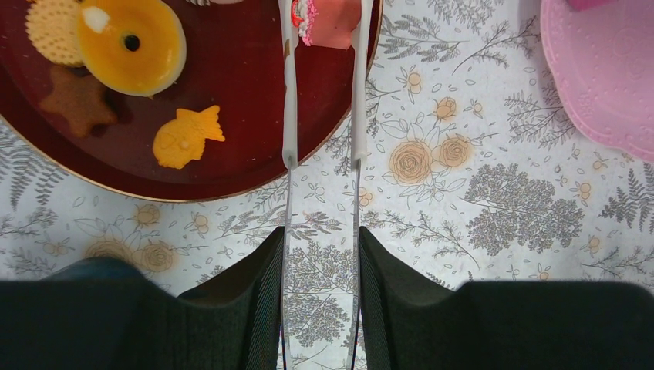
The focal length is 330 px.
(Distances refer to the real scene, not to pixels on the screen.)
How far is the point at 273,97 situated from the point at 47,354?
0.258 m

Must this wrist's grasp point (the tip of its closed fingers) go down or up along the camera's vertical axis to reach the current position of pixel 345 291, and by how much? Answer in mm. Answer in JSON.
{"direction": "down", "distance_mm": 79}

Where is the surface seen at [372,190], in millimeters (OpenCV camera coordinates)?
(40, 1, 298)

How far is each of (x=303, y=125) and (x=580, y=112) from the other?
243mm

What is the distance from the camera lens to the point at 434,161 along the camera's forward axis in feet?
0.980

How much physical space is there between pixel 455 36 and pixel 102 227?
342 millimetres

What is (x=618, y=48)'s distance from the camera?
11.51 inches

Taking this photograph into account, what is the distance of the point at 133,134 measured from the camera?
0.265 meters

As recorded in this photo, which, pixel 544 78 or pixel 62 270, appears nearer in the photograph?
pixel 62 270

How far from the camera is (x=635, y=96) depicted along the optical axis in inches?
11.90

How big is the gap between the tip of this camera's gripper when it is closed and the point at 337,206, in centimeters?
14.9

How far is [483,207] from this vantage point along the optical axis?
312 mm

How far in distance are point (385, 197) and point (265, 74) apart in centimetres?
14.7

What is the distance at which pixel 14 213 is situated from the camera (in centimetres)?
27.1

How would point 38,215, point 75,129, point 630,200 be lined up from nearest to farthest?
1. point 75,129
2. point 38,215
3. point 630,200

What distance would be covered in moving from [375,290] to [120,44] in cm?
24.1

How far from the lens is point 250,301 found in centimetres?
7.2

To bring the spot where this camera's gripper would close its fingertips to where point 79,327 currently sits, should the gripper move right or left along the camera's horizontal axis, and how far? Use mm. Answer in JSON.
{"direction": "left", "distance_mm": 22}

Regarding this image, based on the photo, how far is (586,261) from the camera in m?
0.335

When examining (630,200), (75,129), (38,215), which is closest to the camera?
(75,129)

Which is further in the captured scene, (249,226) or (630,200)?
(630,200)

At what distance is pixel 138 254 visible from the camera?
28.8cm

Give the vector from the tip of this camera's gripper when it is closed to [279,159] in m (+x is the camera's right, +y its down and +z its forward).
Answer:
(-0.038, -0.043, 0.124)

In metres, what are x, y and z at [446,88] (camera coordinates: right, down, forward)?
(0.103, -0.087, 0.287)

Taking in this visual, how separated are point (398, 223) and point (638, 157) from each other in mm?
223

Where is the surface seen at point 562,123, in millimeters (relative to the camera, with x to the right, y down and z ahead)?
(217, -60, 304)

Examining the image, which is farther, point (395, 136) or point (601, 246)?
point (601, 246)
